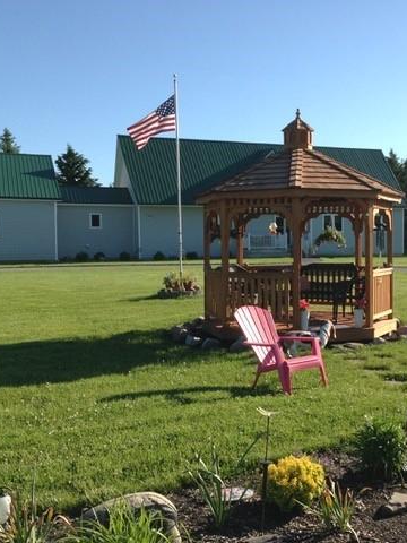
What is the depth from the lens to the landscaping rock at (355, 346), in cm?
994.5
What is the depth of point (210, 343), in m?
9.969
